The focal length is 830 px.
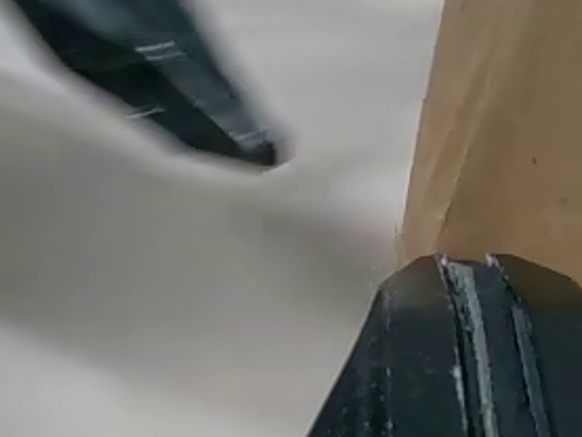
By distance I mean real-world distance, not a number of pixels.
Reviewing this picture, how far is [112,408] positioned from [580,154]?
0.140 m

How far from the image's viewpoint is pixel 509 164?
0.310 feet

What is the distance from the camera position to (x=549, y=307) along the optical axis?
0.234 feet

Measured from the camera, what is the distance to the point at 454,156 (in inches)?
3.99

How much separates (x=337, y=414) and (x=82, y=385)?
0.146 m

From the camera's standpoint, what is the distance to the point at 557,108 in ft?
0.293

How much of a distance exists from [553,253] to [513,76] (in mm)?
20

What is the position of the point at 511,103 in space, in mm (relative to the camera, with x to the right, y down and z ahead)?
(25, -13, 93)

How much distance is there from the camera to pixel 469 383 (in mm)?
66

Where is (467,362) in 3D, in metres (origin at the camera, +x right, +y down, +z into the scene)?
(0.015, 0.012, 0.068)

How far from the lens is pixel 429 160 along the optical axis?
107mm

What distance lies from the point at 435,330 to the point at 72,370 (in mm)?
151

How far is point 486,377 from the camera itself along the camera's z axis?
2.61 inches

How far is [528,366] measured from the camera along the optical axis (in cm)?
6.7

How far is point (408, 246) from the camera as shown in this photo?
0.361ft

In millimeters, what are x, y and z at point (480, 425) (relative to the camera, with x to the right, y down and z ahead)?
(15, 16, 63)

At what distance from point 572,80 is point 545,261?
0.065 feet
